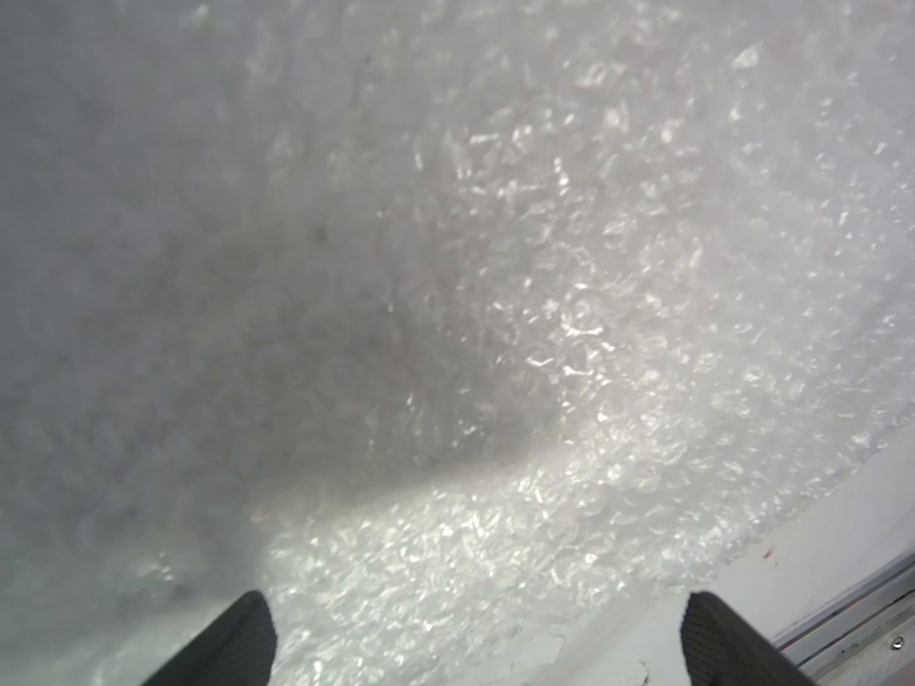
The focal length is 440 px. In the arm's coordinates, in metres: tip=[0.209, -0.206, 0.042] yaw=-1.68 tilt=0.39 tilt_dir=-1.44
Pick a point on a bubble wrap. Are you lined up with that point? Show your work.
Bubble wrap: at (405, 300)
Where the gripper would land: (451, 530)
Gap right in the image ≈ -0.008 m
Gap up in the image ≈ 0.060 m
Image right, in the arm's axes = (cos(yaw), sin(yaw)) = (cos(-1.68), sin(-1.68)) = (-0.109, -0.994)
Image up, in the arm's axes = (-sin(yaw), cos(yaw)) = (0.994, -0.109)
Move = gap right × image right + gap up × image up = -0.008 × (-0.109, -0.994) + 0.060 × (0.994, -0.109) = (0.061, 0.001) m
New position = tip + move = (0.209, -0.206) + (0.061, 0.001) = (0.270, -0.205) m
Distance to move = √(0.061² + 0.001²) = 0.061 m
Lined up (within 0.02 m)? 0.061 ≥ 0.02, so no
